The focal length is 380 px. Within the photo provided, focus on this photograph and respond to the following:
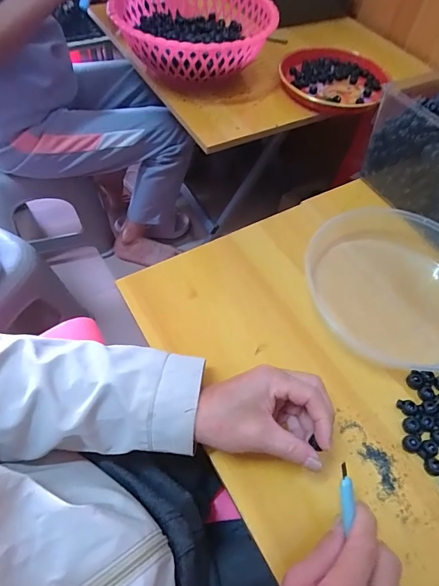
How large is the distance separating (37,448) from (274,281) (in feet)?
1.034

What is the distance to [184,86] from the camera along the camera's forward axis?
2.376ft

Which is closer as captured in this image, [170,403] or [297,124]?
[170,403]

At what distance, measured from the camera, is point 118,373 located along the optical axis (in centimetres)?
33.7

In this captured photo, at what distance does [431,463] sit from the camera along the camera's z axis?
364 millimetres

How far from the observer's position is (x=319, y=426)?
0.314 m

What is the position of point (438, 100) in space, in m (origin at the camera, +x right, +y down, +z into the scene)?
(0.306, -0.268, 0.525)

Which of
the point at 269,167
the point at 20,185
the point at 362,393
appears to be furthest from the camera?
the point at 269,167

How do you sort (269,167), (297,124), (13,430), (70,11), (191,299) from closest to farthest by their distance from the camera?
(13,430) < (191,299) < (297,124) < (269,167) < (70,11)

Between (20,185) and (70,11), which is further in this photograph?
(70,11)

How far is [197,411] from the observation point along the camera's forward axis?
1.071 ft

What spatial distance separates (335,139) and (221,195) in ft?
1.807

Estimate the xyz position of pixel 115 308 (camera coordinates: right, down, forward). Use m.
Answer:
(-0.291, 0.043, 1.055)

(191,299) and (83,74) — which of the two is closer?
(191,299)

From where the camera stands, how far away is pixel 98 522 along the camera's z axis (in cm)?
28.8

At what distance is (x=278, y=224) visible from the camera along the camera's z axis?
1.754 ft

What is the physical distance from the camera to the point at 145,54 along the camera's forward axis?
66.5 cm

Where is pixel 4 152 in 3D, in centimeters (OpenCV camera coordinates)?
(-44.1, -28.8, 77.4)

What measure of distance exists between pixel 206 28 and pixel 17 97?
16.34 inches

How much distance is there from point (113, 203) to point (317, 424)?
3.622 ft

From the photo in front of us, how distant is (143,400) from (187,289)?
171mm

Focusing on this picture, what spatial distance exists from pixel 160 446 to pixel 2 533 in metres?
0.127

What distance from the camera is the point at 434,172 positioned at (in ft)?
1.610
